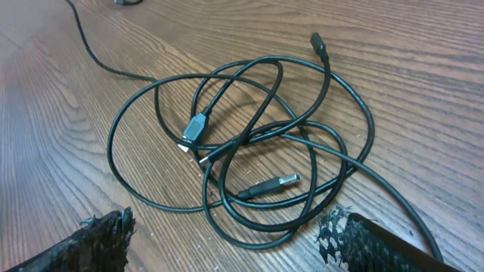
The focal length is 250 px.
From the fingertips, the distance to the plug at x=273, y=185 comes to 9.6 cm.
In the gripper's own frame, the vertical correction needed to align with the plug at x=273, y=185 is 4.1 cm down.
